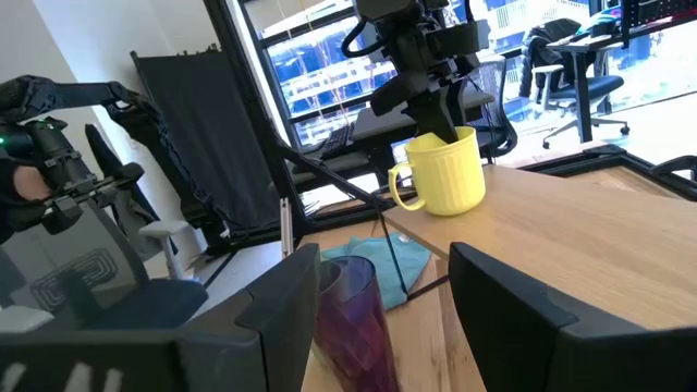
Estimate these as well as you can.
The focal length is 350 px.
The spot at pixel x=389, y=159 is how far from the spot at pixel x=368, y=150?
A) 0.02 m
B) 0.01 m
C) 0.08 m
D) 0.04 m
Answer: C
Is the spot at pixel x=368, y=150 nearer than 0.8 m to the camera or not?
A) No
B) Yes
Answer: A
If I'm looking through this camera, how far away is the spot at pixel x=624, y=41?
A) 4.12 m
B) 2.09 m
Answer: B
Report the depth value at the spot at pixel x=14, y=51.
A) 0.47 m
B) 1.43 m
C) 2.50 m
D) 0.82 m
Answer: C
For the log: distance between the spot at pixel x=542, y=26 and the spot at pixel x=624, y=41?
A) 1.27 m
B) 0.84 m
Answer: A
